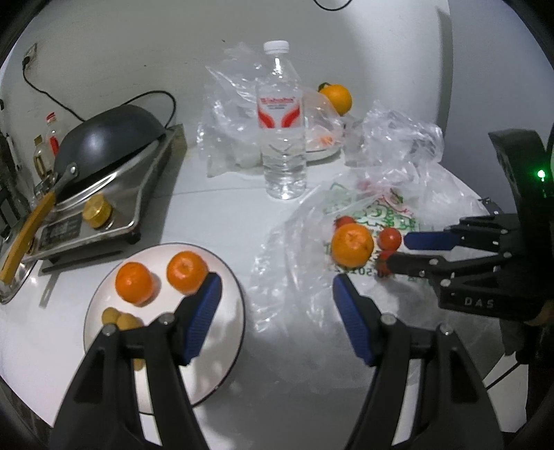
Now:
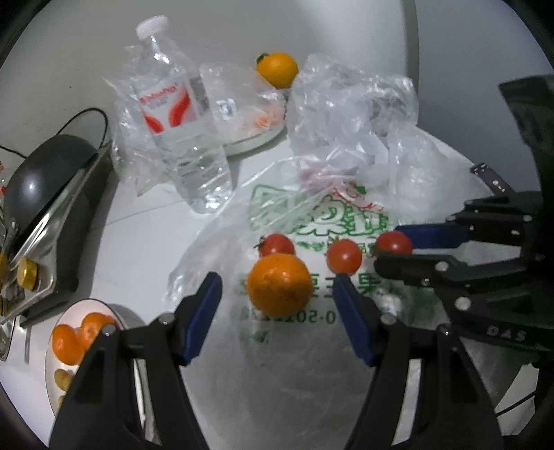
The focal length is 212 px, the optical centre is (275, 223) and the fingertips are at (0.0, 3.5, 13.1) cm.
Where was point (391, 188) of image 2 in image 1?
[420, 201]
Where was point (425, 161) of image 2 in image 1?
[443, 188]
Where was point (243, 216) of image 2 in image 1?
[324, 202]
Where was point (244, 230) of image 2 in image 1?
[321, 213]
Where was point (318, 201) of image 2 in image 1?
[371, 202]
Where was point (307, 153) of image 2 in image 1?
[367, 168]
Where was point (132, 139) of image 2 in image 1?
[222, 127]
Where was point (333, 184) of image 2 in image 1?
[383, 192]
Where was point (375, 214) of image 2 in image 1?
[407, 218]
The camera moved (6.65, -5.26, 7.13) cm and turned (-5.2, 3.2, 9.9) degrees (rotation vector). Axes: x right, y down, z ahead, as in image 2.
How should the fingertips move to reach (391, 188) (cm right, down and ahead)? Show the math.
Same point in image 1: (420, 201)
Lens distortion: too large to triangulate
Depth ~ 17.7 cm
Right of the camera ~ 11.0 cm
Down from the camera ~ -3.4 cm
Offset = (right, down, depth) - fingertips = (11.0, -3.4, 17.7) - (0.0, 3.5, 13.1) = (11.0, -6.9, 4.6) cm
Is that point where the fingertips would close? no
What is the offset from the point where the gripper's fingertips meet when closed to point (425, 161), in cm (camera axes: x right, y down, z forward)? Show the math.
Same point in image 1: (443, 188)
Lens distortion: too large to triangulate
Depth ~ 18.7 cm
Right of the camera ~ 16.9 cm
Down from the camera ~ -7.0 cm
Offset = (right, down, depth) - fingertips = (16.9, -7.0, 18.7) - (0.0, 3.5, 13.1) = (16.9, -10.5, 5.6) cm
Is that point where the fingertips would close? no
